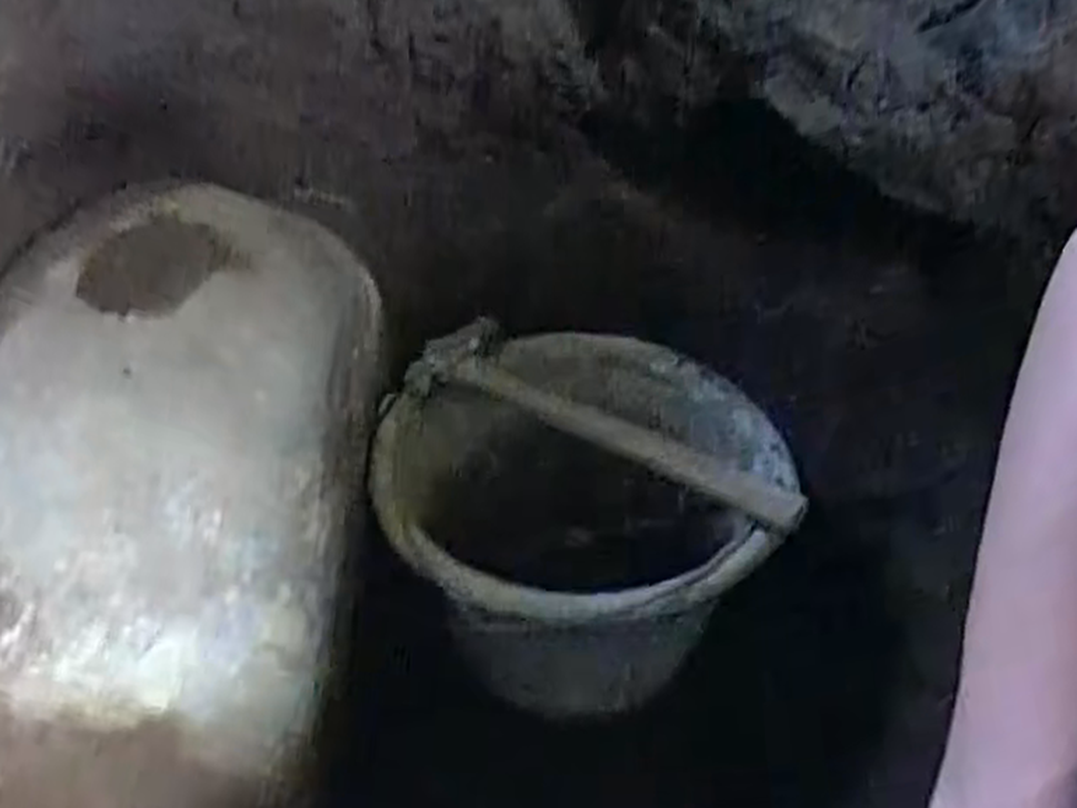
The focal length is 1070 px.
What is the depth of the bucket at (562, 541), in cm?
66.2
